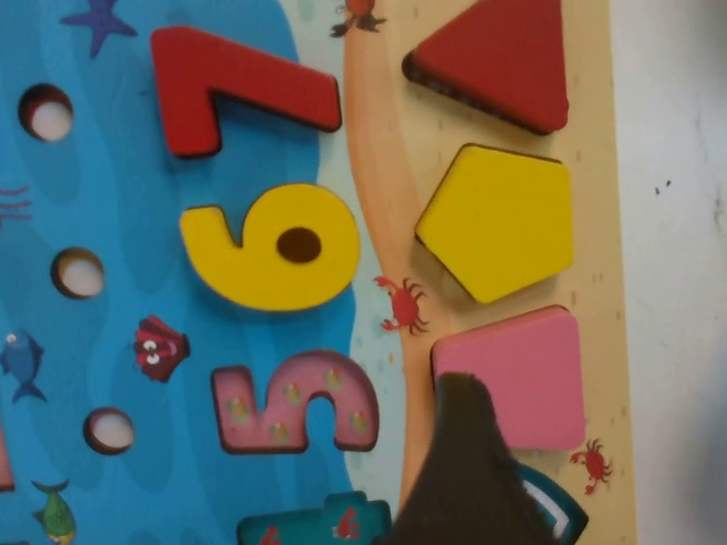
How wide is the yellow pentagon, for grasping purposes?
approximately 3.4 cm
Range to the yellow pentagon?
approximately 15.3 cm
